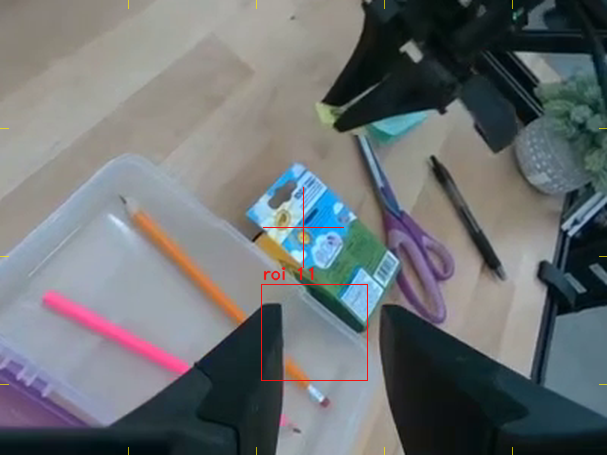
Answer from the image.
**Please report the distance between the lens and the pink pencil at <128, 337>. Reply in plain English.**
The pink pencil at <128, 337> sits about 27.8 cm away.

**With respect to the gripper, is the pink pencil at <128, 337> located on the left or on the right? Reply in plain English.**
Left, I think.

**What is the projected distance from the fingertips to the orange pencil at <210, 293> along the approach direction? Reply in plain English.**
19.0 cm along the approach axis.

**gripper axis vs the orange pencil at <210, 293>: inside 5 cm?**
no

